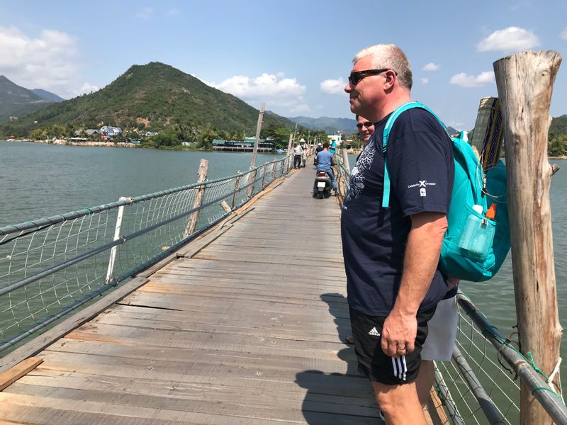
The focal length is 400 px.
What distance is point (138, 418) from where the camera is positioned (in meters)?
2.16

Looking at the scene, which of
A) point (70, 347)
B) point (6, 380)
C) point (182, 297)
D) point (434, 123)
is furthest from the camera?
point (182, 297)

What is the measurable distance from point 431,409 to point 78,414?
2.09 m

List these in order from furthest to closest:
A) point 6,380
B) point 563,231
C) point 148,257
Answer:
point 563,231, point 148,257, point 6,380

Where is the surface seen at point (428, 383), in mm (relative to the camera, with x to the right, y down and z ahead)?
(771, 911, 2117)

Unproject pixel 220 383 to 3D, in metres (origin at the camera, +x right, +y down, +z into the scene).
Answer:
(-0.40, 1.09, 2.53)

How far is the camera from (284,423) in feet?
7.21

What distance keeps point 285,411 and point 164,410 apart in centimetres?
68

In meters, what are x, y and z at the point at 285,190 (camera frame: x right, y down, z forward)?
(0.09, -0.82, 14.66)

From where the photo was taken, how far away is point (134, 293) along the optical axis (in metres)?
3.99

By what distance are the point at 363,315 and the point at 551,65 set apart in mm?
1129

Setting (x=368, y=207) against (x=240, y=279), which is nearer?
(x=368, y=207)

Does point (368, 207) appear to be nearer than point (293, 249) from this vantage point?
Yes

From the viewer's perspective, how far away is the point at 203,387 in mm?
2475

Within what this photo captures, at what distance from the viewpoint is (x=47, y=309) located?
6.51 m

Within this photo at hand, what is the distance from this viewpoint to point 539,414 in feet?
5.12

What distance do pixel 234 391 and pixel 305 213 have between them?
7.58 meters

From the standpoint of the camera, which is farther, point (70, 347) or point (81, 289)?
point (81, 289)

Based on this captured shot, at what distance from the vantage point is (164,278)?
14.8ft

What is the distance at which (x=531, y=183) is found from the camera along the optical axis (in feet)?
4.78

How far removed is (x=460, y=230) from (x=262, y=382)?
1.68 m

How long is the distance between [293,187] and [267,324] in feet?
40.6

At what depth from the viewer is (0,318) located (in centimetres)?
612
